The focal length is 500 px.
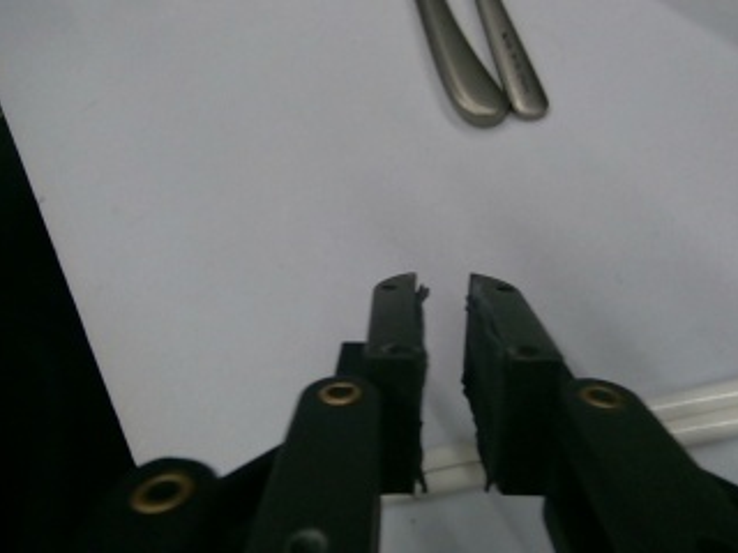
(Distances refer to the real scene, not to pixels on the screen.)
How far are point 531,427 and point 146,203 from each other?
0.492 ft

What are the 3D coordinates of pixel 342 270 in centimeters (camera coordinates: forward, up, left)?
(14.7, 0.2, 0.8)

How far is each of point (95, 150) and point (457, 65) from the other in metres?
0.137

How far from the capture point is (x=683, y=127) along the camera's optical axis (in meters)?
0.149

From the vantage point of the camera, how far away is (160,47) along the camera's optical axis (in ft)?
0.704

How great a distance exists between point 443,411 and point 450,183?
0.233 feet

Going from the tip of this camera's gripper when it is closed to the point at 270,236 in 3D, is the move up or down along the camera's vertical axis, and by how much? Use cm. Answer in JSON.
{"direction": "up", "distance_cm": 1.9}

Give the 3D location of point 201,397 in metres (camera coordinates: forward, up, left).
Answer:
(0.136, -0.032, 0.045)

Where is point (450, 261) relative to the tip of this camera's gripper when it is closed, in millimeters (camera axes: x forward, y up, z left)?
(30, 11, -9)

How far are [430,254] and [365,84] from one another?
0.250ft

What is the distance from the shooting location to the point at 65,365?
200 millimetres

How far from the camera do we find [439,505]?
0.113 m

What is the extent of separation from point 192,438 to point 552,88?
0.509 ft

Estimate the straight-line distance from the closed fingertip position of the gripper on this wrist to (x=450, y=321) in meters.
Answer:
0.024

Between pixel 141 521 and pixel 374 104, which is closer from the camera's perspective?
pixel 141 521

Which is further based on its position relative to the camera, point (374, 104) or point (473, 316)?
point (374, 104)

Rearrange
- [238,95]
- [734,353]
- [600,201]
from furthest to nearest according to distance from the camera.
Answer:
[238,95], [600,201], [734,353]

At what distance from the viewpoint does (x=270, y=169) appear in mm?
171

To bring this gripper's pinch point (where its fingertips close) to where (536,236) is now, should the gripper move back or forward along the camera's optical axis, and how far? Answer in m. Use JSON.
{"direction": "forward", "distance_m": 0.028}

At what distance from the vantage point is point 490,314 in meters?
0.085

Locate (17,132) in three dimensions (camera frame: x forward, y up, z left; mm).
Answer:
(204, 57, 139)

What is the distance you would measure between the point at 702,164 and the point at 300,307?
0.124 m

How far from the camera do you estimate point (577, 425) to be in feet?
0.200

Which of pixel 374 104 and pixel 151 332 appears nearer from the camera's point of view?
pixel 151 332

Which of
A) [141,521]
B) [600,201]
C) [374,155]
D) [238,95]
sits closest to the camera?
[141,521]

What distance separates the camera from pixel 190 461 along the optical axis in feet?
0.203

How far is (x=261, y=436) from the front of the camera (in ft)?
0.420
